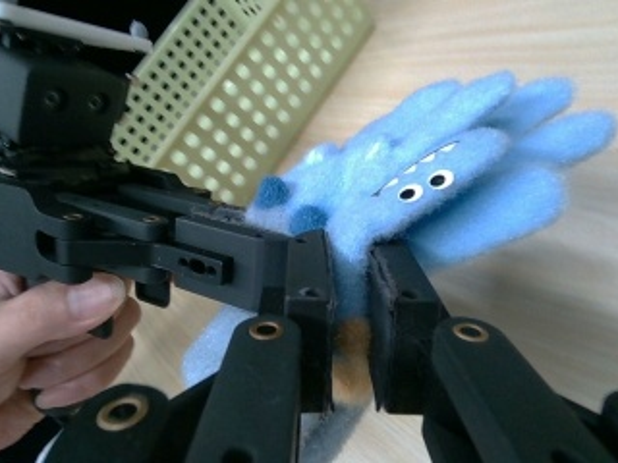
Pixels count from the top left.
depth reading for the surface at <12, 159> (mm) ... 149
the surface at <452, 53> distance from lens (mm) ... 274
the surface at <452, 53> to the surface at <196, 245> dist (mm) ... 229
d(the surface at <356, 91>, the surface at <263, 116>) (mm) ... 74
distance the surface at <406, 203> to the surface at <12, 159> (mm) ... 142
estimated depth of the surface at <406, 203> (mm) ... 91
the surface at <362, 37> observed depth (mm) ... 345
